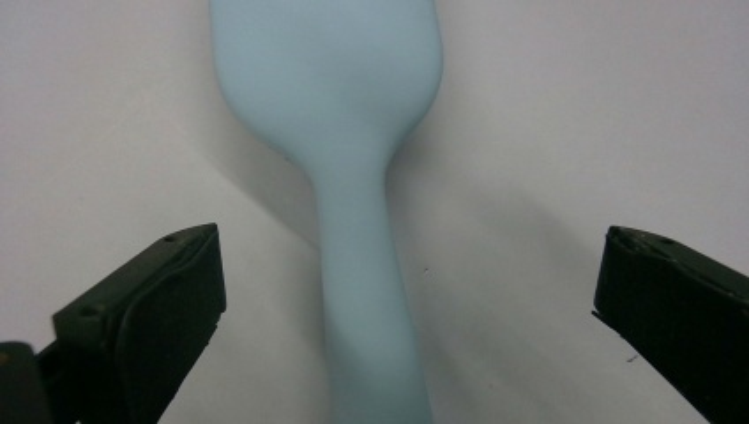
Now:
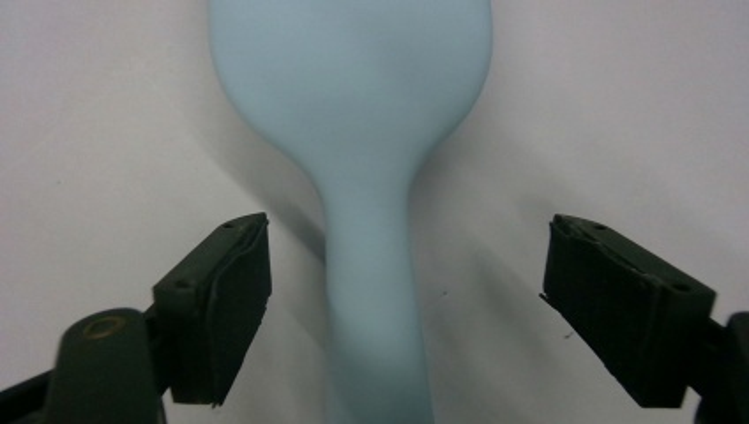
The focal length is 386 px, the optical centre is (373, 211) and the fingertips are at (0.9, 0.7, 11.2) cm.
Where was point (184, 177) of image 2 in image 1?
[193, 187]
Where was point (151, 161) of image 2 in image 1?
[162, 175]
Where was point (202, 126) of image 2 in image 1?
[207, 143]
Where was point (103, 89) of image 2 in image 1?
[118, 117]
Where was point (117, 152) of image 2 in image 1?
[132, 170]
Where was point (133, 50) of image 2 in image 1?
[143, 83]
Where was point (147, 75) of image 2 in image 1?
[156, 103]
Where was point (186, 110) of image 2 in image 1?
[192, 130]
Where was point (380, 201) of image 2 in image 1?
[361, 185]
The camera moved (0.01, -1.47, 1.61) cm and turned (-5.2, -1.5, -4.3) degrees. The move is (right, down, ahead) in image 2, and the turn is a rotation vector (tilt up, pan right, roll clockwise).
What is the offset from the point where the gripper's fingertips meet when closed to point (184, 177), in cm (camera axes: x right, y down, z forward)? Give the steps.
Same point in image 1: (193, 187)
Lens distortion: small
Corrected for the turn = (193, 187) rotated by (5.2, 1.5, 4.3) degrees = (207, 139)
Disparity in y = 139 - 177 = -38 px
Pixels from centre = 139 - 211 = -72 px
Depth = (focal length · move down - pixels from centre · move ahead) / disparity = (386 · (-1.47) - (-72) · 1.61) / (-38) = (-567.42 - (-115.92)) / (-38) = -451.5 / (-38) = 11.9 cm
Right of the camera = (x - centre x) · depth / focal length = (184 - 373) · 11.9 / 386 = -5.8 cm
Down from the camera = (y - centre y) · depth / focal length = (177 - 211) · 11.9 / 386 = -1.0 cm
From the fingertips = (right, down, depth) - fingertips = (-5.8, -1.0, 11.9) - (0.9, 0.7, 11.2) = (-6.7, -1.7, 0.7) cm
Is that point where the fingertips would close? no
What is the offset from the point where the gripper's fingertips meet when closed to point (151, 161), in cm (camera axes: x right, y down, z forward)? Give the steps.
Same point in image 1: (162, 175)
Lens distortion: small
Corrected for the turn = (162, 175) rotated by (5.2, 1.5, 4.3) degrees = (177, 125)
Disparity in y = 125 - 161 = -36 px
Pixels from centre = 125 - 211 = -86 px
Depth = (focal length · move down - pixels from centre · move ahead) / disparity = (386 · (-1.47) - (-86) · 1.61) / (-36) = (-567.42 - (-138.46)) / (-36) = -428.96 / (-36) = 11.9 cm
Right of the camera = (x - centre x) · depth / focal length = (151 - 373) · 11.9 / 386 = -6.8 cm
Down from the camera = (y - centre y) · depth / focal length = (161 - 211) · 11.9 / 386 = -1.5 cm
From the fingertips = (right, down, depth) - fingertips = (-6.8, -1.5, 11.9) - (0.9, 0.7, 11.2) = (-7.7, -2.2, 0.7) cm
Is that point where the fingertips would close? no
